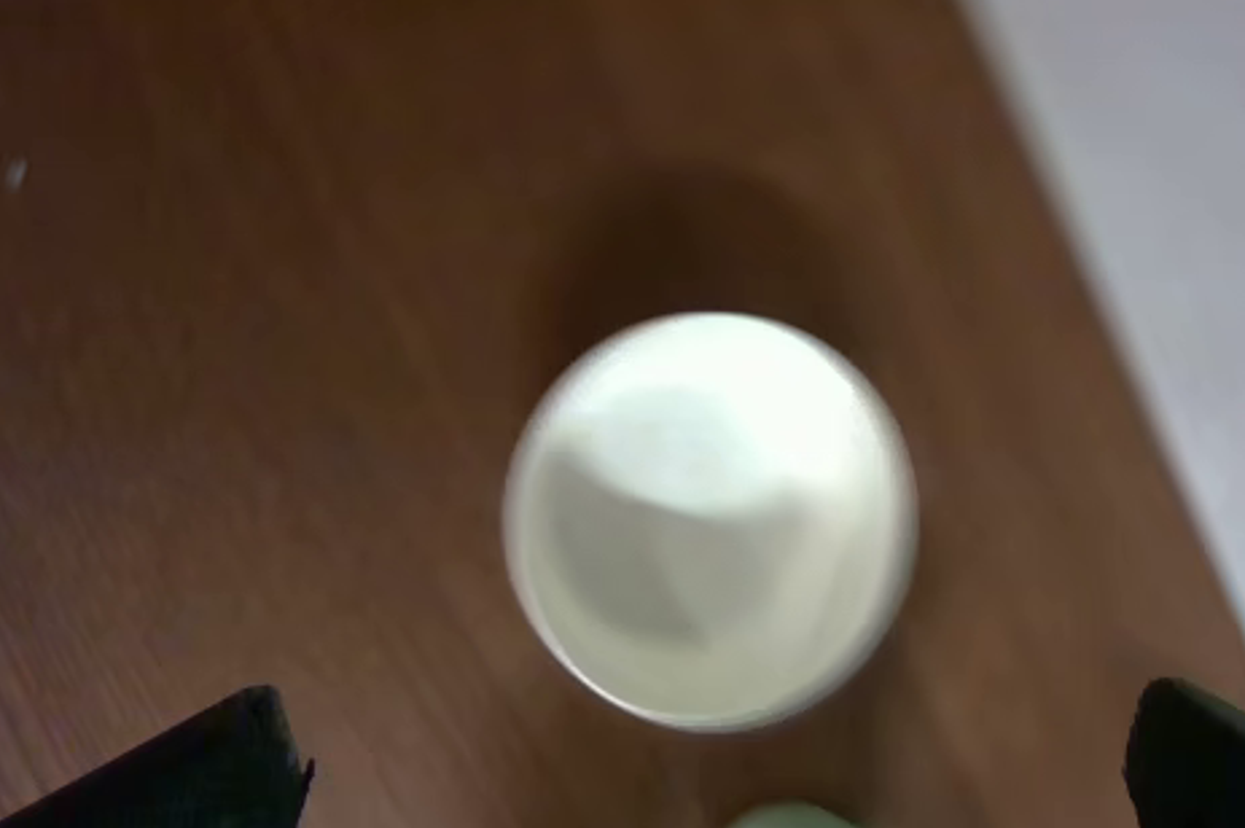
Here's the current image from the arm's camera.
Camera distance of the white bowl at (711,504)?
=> The white bowl at (711,504) sits about 0.300 m away.
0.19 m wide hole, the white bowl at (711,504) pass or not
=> Yep
